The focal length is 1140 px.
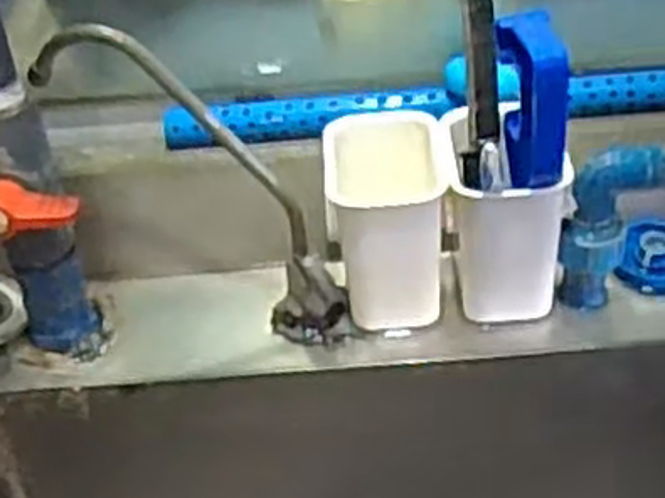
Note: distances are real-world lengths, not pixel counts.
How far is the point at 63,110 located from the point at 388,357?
11.27 inches

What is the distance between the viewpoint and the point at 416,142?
69.1 centimetres

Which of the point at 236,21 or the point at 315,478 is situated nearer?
the point at 236,21

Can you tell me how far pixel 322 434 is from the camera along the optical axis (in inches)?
42.73

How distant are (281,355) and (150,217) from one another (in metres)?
0.128

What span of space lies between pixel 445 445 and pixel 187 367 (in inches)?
17.92

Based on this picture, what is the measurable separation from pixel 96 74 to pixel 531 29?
430 mm

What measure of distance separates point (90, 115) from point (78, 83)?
12.0 cm

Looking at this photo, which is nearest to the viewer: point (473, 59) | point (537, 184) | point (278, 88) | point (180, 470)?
point (537, 184)

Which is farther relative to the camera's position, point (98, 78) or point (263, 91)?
point (98, 78)

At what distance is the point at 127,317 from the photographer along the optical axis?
75.0cm

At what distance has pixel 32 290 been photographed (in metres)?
0.706

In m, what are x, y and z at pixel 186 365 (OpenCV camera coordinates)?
(-0.092, 0.073, 0.714)

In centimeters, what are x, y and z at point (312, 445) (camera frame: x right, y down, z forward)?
(-1.9, 18.6, 108.3)

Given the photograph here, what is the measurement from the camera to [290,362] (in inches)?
28.23

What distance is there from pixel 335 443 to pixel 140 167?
43.8 cm

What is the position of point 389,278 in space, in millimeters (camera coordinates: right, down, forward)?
(35, 18, 696)

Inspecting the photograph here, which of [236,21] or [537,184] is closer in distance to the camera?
[537,184]

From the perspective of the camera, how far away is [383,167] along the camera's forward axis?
2.240ft

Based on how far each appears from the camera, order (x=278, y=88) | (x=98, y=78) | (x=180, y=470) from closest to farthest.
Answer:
(x=278, y=88), (x=98, y=78), (x=180, y=470)

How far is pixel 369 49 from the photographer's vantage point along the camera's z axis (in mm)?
777

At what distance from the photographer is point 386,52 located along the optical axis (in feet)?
2.560

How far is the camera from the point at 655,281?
0.731m
